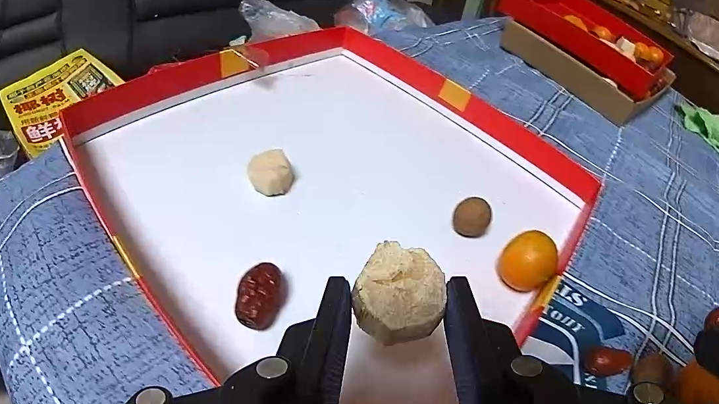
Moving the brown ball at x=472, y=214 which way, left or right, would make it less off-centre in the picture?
Left
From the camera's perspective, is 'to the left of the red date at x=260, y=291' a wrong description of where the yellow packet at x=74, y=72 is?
No
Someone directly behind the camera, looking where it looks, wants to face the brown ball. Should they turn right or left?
Right
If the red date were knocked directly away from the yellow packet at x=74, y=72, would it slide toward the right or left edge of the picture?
Right
